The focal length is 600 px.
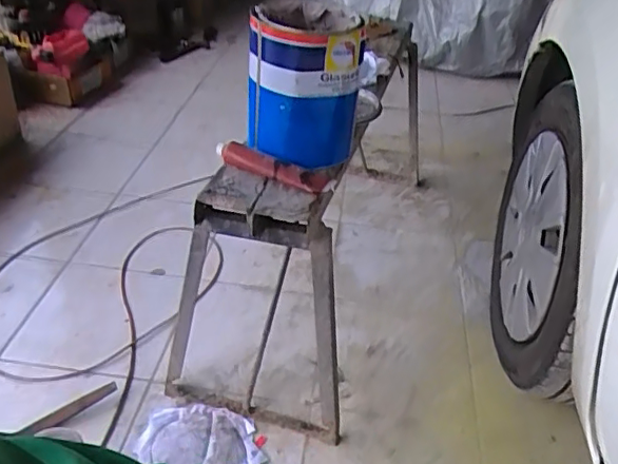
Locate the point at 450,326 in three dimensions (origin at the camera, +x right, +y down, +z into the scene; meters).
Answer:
(0.310, 0.206, 1.314)

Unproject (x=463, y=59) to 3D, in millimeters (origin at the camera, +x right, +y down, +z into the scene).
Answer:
(691, -771, 2687)

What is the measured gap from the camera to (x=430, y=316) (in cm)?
134.9

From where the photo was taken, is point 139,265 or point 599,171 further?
point 139,265

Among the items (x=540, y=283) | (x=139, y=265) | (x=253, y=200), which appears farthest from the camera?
(x=139, y=265)

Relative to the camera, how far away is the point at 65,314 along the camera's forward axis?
1.334 metres

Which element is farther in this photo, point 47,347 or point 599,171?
point 47,347

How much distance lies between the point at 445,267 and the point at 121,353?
79.4 centimetres

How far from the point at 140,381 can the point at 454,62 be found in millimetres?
2109

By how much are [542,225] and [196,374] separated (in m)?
0.705

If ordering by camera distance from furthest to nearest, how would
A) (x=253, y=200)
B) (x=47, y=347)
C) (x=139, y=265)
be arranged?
1. (x=139, y=265)
2. (x=47, y=347)
3. (x=253, y=200)

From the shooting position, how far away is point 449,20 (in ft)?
8.389

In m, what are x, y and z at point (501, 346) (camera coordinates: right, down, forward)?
(0.386, 0.230, 1.206)

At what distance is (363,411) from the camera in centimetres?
114.5

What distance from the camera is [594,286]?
734mm

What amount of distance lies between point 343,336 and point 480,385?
0.291 meters

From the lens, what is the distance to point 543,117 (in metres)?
1.145

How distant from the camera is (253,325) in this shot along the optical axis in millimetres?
1325

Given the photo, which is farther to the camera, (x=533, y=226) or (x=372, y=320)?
(x=372, y=320)

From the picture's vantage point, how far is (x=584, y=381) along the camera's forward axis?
76.7 centimetres

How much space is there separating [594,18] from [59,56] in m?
2.020

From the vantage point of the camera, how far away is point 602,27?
2.785 ft

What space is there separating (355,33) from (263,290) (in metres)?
0.750
